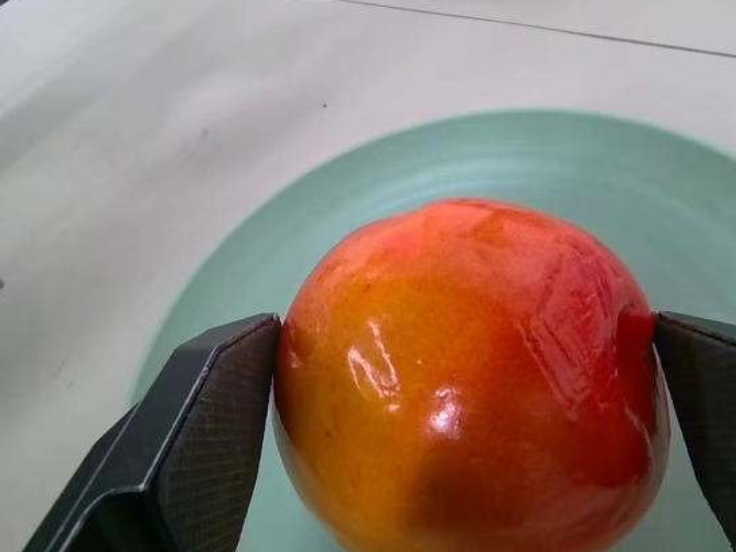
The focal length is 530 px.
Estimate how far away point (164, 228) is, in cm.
25.0
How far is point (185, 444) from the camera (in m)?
0.063
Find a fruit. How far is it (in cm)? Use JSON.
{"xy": [470, 391], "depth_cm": 7.4}
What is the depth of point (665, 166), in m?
0.164
